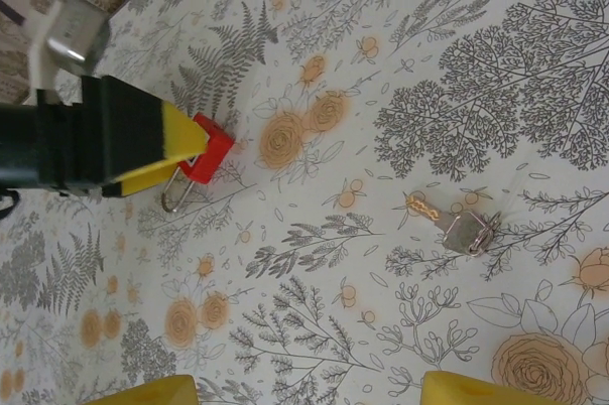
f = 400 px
<question>Copying the photo's arrangement of the red padlock near [199, 168] and the silver key near [468, 232] onto a shelf, which side would the red padlock near [199, 168] occupy, left or right?</question>
<answer>left</answer>
<question>Which side edge of the image is the silver key near [468, 232] not nearer to than the red padlock near [199, 168], right or left?</question>
<answer>left</answer>
<question>Suppose a sound pulse were emitted from the camera. Which would it hit later, the red padlock near [199, 168] or the silver key near [468, 232]?</question>
<answer>the red padlock</answer>
<question>If the screen darkens row by row starting at the top, which of the red padlock near [199, 168] or the silver key near [468, 232] goes dark first?</question>
<answer>the red padlock</answer>
